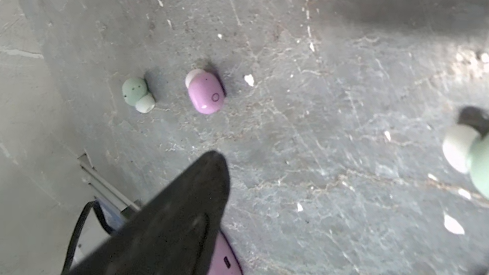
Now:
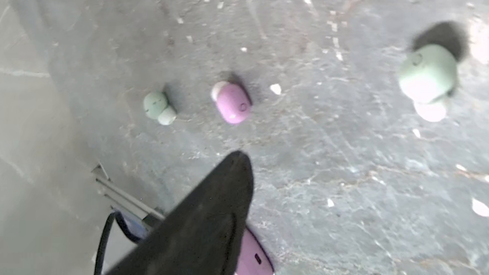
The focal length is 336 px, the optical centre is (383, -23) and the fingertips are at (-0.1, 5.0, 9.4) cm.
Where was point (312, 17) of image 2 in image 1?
[286, 3]
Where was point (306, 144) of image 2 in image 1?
[277, 141]
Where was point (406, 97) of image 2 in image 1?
[377, 95]
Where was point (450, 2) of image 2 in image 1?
out of view
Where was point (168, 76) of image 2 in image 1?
[149, 61]
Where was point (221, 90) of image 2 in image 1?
[194, 78]
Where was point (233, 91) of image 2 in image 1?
[207, 79]
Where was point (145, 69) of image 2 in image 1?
[128, 53]
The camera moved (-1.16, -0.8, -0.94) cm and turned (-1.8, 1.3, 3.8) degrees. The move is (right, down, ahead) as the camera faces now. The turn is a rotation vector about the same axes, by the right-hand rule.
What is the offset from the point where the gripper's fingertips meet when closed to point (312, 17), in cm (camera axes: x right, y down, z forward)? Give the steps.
Same point in image 1: (286, 3)
Lens distortion: small
Without the rotation = (286, 3) rotated by (1.8, -1.3, -3.8) degrees = (280, -1)
Parallax in x = 280 - 312 = -32 px
Pixels from centre = 280 - 383 = -103 px
Depth = (focal length × move right - pixels from centre × move ahead) / parallax = (336 × (-1.16) - (-103) × (-0.94)) / (-32) = (-389.76 - 96.82) / (-32) = -486.58 / (-32) = 15.2 cm
Right of the camera = (x - centre x) × depth / focal length = (312 - 383) × 15.2 / 336 = -3.2 cm
Down from the camera = (y - centre y) × depth / focal length = (17 - (-23)) × 15.2 / 336 = 1.8 cm
Offset = (right, down, depth) - fingertips = (-3.2, 1.8, 15.2) - (-0.1, 5.0, 9.4) = (-3.1, -3.2, 5.8) cm
Between the fingers? no
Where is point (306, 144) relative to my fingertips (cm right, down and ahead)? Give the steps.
Same point in image 1: (277, 141)
Lens distortion: small
Without the rotation = (277, 141) rotated by (1.8, -1.3, -3.8) degrees = (281, 136)
Parallax in x = 281 - 306 = -25 px
Pixels from centre = 281 - 383 = -102 px
Depth = (focal length × move right - pixels from centre × move ahead) / parallax = (336 × (-1.16) - (-102) × (-0.94)) / (-25) = (-389.76 - 95.88) / (-25) = -485.64 / (-25) = 19.4 cm
Right of the camera ≈ -4.4 cm
Down from the camera ≈ 9.0 cm
Offset = (right, down, depth) - fingertips = (-4.4, 9.0, 19.4) - (-0.1, 5.0, 9.4) = (-4.3, 4.0, 10.0) cm
Between the fingers? no
